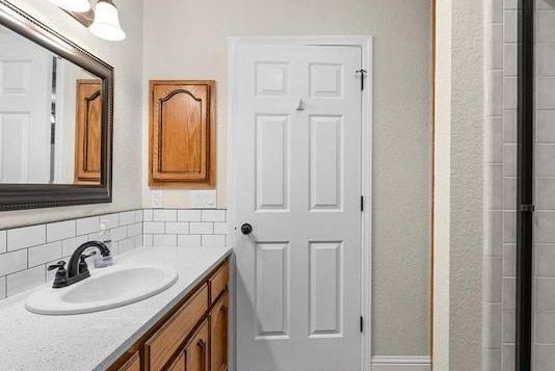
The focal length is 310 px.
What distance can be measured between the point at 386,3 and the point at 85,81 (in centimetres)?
178

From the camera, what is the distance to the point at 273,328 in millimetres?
1989

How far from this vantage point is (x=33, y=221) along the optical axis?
127 cm

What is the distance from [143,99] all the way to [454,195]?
1900 mm

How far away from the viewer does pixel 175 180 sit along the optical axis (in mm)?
2030

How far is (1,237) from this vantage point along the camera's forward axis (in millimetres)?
1121

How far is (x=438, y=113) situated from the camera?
1.08m

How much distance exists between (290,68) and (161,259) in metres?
1.36

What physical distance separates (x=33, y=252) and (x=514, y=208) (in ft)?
5.60

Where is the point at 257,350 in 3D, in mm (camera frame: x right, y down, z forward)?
(-122, 1048, 1988)

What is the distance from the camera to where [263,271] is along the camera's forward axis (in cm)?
199

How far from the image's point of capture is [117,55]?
5.96 feet

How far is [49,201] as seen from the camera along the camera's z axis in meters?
1.32

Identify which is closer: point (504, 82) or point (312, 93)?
point (504, 82)

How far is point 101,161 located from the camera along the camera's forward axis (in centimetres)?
166

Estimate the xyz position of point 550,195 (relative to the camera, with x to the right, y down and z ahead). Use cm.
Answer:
(87, 3, 93)

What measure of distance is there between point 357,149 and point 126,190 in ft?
4.67

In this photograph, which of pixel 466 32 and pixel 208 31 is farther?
pixel 208 31

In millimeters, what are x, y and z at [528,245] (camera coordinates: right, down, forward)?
(783, 188, 915)

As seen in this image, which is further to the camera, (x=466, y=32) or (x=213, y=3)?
(x=213, y=3)

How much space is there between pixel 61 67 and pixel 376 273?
196 centimetres
